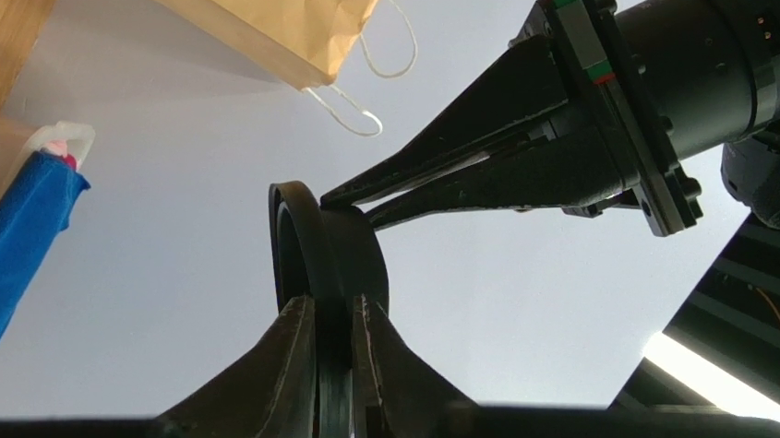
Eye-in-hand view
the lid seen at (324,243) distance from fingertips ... 1.3 centimeters.
